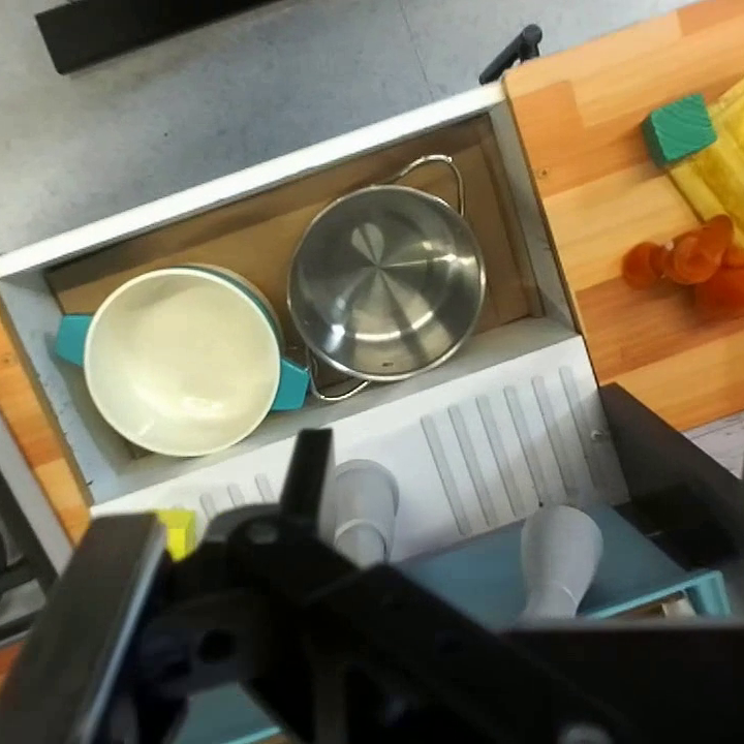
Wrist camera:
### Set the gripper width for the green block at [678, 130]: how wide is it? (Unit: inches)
Approx. 1.5 in.

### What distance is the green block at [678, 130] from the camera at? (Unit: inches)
Approx. 17.1 in.

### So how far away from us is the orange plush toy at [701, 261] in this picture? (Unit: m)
Approx. 0.434 m.

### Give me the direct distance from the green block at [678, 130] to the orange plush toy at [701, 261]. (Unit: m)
Approx. 0.076 m.

